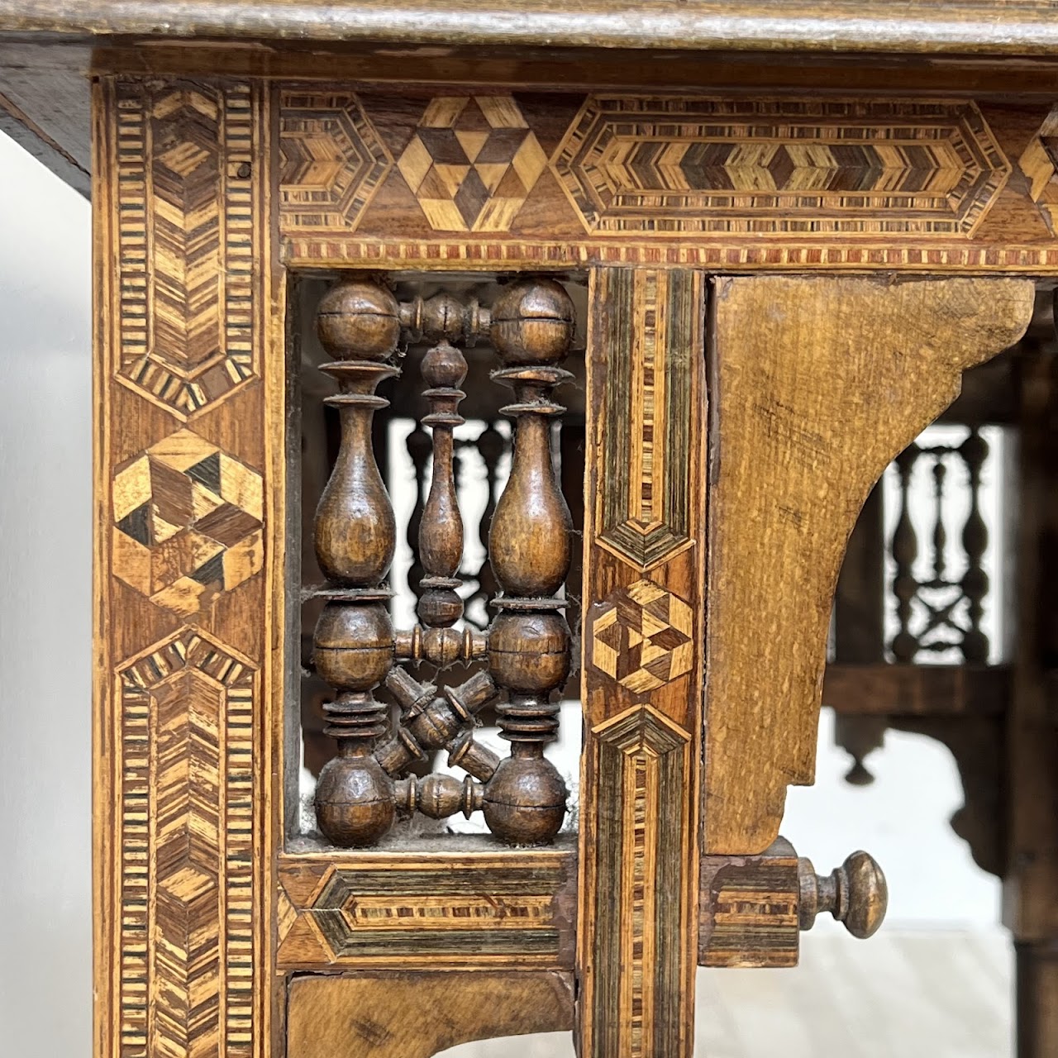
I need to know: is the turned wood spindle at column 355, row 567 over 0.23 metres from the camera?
yep
